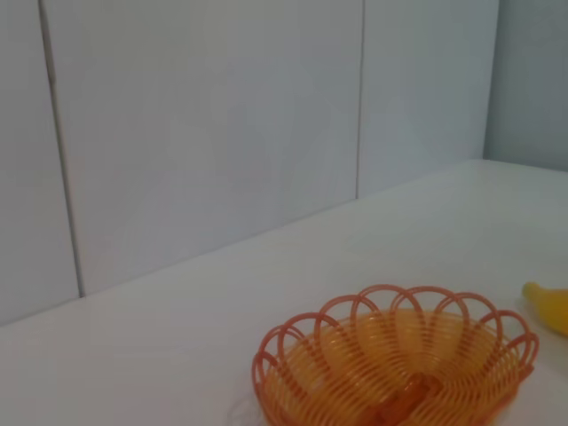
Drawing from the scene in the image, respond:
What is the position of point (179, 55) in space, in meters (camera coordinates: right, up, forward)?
(-0.084, 0.138, 0.466)

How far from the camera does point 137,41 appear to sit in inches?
17.11

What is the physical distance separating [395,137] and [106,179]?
0.437 metres

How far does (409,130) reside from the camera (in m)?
0.774

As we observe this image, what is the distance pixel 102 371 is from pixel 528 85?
31.24 inches

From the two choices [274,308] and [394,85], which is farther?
[394,85]

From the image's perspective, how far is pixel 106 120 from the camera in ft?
1.425

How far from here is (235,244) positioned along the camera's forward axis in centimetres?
57.6

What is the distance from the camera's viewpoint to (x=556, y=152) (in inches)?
34.32

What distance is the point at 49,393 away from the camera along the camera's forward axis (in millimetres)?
343

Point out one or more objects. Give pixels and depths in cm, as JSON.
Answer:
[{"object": "basket", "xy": [395, 364], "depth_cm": 34.6}]

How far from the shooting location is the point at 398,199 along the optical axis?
2.387 ft

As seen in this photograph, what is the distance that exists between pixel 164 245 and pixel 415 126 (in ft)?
1.434

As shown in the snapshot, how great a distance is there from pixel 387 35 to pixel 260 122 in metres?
0.232

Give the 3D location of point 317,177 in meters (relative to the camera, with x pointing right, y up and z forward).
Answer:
(0.047, 0.047, 0.651)

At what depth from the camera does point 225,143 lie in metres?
0.531

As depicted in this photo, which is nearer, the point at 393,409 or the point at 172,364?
the point at 393,409
